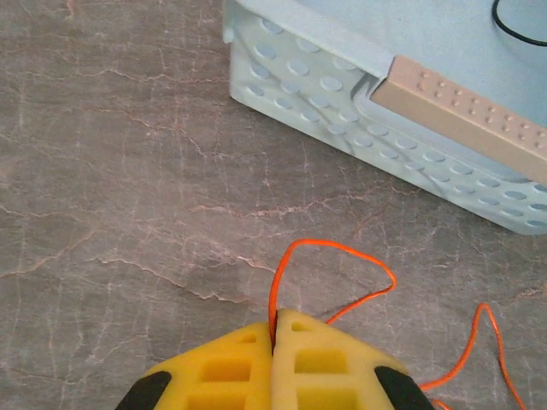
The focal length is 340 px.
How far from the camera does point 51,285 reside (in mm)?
150

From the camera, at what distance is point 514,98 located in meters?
0.217

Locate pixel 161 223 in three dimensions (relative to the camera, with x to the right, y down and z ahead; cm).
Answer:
(-5.3, 0.9, 16.4)

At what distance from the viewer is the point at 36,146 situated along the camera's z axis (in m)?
0.162

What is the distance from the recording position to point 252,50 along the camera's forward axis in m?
0.134

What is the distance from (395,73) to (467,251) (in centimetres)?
13.3

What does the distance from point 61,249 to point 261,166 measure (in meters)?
0.104

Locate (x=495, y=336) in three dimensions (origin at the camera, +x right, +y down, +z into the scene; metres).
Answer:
(0.124, 0.072, 0.183)

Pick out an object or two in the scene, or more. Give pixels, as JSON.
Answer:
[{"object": "orange cable", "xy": [343, 247]}]

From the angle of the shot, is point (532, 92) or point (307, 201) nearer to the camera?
point (307, 201)

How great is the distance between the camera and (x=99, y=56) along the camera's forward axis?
0.177 m

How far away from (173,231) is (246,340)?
3.86 inches

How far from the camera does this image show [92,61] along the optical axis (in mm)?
176

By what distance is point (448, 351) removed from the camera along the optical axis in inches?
6.94

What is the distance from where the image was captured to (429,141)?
0.138 meters

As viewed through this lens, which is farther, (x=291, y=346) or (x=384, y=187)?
(x=384, y=187)

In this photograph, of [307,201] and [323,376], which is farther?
[307,201]

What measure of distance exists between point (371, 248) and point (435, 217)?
4.5 centimetres
